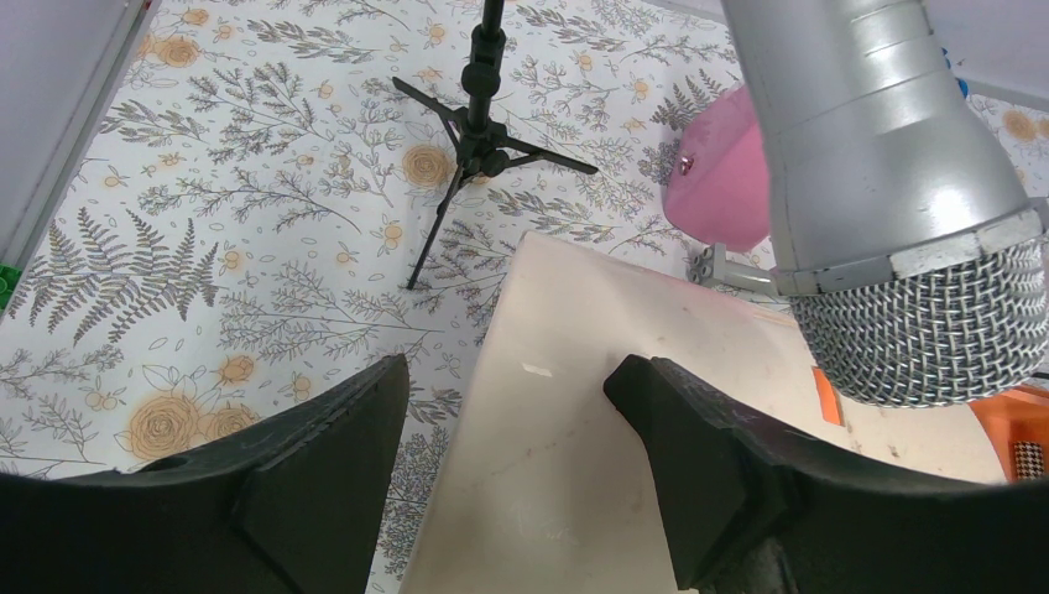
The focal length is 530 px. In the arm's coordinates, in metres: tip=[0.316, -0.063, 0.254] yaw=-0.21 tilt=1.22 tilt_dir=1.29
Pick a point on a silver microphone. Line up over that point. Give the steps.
Silver microphone: pixel (908, 228)
Spot straight below the gripper: (516, 373)
Gap right in the image ≈ 0.059 m
Gap up in the image ≈ 0.013 m
Image right, in the arm's axes = (cos(yaw), sin(yaw)) = (cos(-0.21), sin(-0.21)) = (0.978, -0.208)
Image up, in the arm's axes = (-sin(yaw), cos(yaw)) = (0.208, 0.978)
Move = gap right × image right + gap up × image up = 0.059 × (0.978, -0.208) + 0.013 × (0.208, 0.978) = (0.060, 0.000) m
New position = tip + move = (0.316, -0.063) + (0.060, 0.000) = (0.376, -0.063) m
Distance to move = √(0.060² + 0.000²) = 0.060 m
Lined up before the move (within 0.02 m)? 0.060 ≥ 0.02, so no
